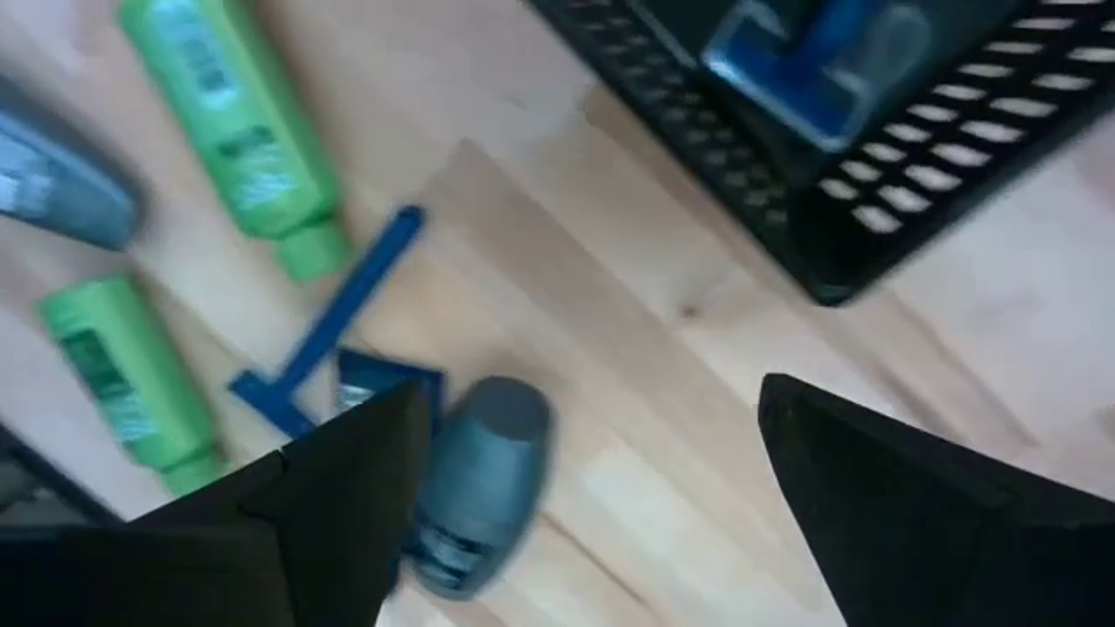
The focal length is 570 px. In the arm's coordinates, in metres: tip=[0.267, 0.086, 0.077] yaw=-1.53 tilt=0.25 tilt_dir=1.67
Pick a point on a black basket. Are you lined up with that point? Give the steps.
Black basket: pixel (1013, 98)
Spot straight below the gripper: (651, 273)
Gap right in the image ≈ 0.077 m
Gap up in the image ≈ 0.056 m
Image right, in the arm's axes = (cos(yaw), sin(yaw)) = (cos(-1.53), sin(-1.53)) = (0.041, -0.999)
Image up, in the arm's axes = (-sin(yaw), cos(yaw)) = (0.999, 0.041)
Move = gap right × image right + gap up × image up = 0.077 × (0.041, -0.999) + 0.056 × (0.999, 0.041) = (0.059, -0.075) m
Goal = tip + move = (0.267, 0.086) + (0.059, -0.075) = (0.326, 0.011) m
Length of the move = √(0.059² + (-0.075)²) = 0.095 m
Lined up (within 0.02 m)? 0.095 ≥ 0.02, so no
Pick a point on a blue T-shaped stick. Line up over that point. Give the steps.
Blue T-shaped stick: pixel (269, 397)
Spot straight below the gripper: (651, 273)
Gap right in the image ≈ -0.144 m
Gap up in the image ≈ -0.056 m
Image right, in the arm's axes = (cos(yaw), sin(yaw)) = (cos(-1.53), sin(-1.53)) = (0.041, -0.999)
Image up, in the arm's axes = (-sin(yaw), cos(yaw)) = (0.999, 0.041)
Move = gap right × image right + gap up × image up = -0.144 × (0.041, -0.999) + (-0.056) × (0.999, 0.041) = (-0.062, 0.142) m
Goal = tip + move = (0.267, 0.086) + (-0.062, 0.142) = (0.205, 0.228) m
Length of the move = √((-0.062)² + 0.142²) = 0.155 m
Already lined up (within 0.02 m)? 0.155 ≥ 0.02, so no
